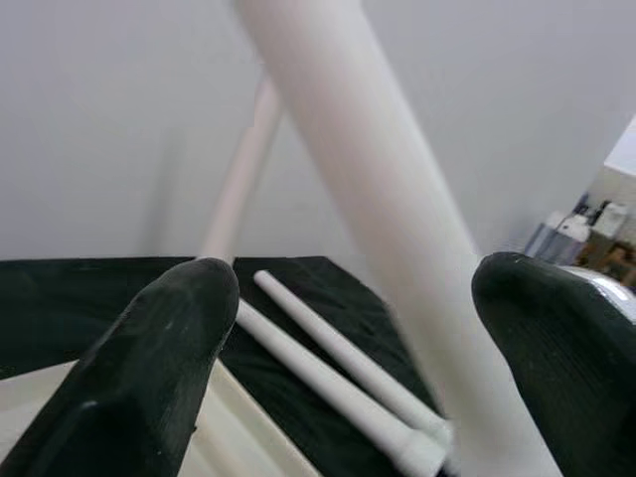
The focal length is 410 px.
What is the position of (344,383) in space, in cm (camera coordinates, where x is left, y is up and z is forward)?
(-2.5, -16.2, 45.2)

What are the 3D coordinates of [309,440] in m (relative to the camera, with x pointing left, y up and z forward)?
(0.012, -0.192, 0.382)

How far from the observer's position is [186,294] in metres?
0.074

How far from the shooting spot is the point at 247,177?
32.8 cm

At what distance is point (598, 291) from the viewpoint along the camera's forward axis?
0.231 ft

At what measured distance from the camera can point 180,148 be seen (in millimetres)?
503

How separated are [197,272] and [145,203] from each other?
0.477 m

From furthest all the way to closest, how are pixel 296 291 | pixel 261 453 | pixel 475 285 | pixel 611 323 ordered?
pixel 296 291, pixel 261 453, pixel 475 285, pixel 611 323

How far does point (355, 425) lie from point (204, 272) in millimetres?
385

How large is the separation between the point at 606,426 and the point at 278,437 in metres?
0.346

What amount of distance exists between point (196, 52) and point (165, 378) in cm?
47.0

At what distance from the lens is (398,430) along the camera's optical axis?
1.362 feet

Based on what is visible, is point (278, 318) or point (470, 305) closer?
point (470, 305)

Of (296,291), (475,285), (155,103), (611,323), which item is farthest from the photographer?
(296,291)

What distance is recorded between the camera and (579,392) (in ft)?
0.214

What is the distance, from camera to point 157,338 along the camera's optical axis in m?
0.063

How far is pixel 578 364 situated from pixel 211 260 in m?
0.075

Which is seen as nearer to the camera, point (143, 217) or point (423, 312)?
point (423, 312)

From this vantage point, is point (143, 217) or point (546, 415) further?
point (143, 217)

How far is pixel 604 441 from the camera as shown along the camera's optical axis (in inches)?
2.43

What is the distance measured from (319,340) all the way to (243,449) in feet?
0.595

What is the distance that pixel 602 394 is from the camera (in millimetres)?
61

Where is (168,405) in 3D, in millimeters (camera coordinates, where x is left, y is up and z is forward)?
(24, -26, 62)
